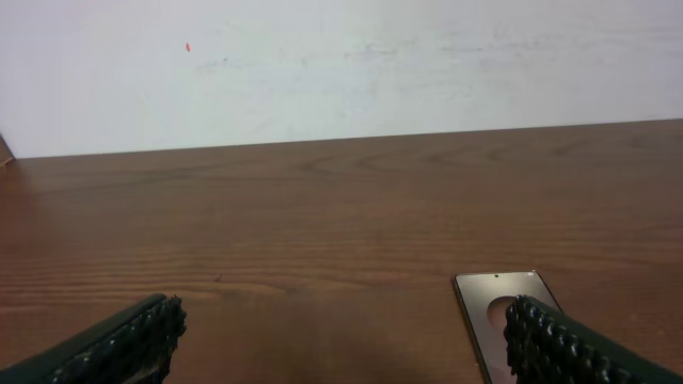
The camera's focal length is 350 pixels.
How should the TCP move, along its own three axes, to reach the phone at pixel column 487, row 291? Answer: 4.9 in to the right, 5.4 in down and 6.4 in forward
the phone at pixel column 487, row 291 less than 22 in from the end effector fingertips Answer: yep
